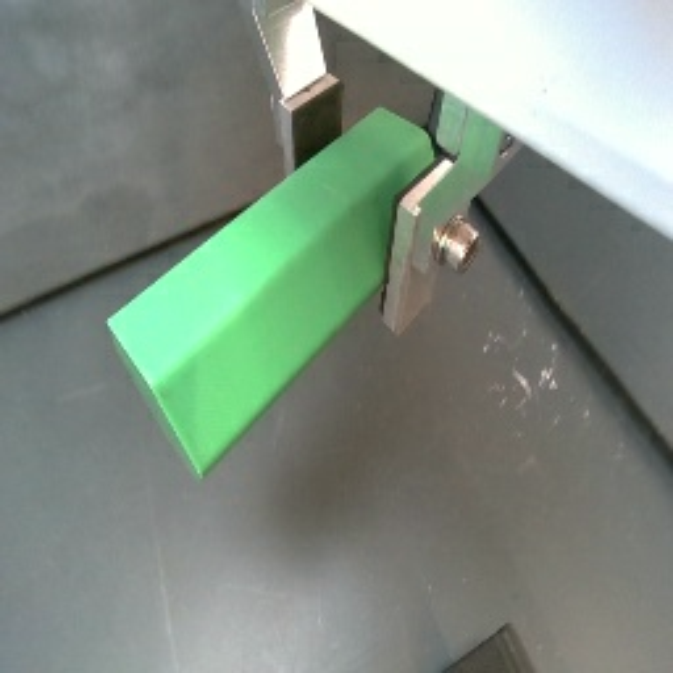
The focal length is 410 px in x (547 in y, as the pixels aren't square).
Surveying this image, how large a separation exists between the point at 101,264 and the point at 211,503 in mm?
159

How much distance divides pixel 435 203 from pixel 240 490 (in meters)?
0.154

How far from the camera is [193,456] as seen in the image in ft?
0.352

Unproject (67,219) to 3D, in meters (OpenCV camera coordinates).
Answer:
(-0.176, -0.061, 0.274)

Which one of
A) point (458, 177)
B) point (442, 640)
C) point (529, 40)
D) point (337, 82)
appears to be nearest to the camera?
point (529, 40)

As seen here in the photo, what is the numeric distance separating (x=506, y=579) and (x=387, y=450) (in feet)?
0.235

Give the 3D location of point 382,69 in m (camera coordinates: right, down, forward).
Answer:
(0.041, -0.155, 0.314)

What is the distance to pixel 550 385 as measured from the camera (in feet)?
0.767

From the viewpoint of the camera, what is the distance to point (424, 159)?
5.65 inches

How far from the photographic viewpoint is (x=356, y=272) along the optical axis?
13.1cm

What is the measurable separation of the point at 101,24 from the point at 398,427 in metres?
0.267

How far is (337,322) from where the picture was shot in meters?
0.130

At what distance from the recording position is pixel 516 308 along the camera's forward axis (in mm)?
258

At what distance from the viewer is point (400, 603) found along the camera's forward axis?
0.189 m

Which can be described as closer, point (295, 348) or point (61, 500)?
point (295, 348)

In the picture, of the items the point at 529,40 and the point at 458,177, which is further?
the point at 458,177

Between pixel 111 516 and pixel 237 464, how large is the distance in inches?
2.67

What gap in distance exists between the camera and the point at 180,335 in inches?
4.04

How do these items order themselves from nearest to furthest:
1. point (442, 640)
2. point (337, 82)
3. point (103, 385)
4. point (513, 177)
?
1. point (337, 82)
2. point (442, 640)
3. point (103, 385)
4. point (513, 177)

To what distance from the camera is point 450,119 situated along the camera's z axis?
4.40 inches

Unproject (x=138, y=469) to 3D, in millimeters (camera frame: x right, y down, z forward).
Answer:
(-105, 54, 225)

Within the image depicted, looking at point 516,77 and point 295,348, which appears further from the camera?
point 295,348

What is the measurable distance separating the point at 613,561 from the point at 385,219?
167mm
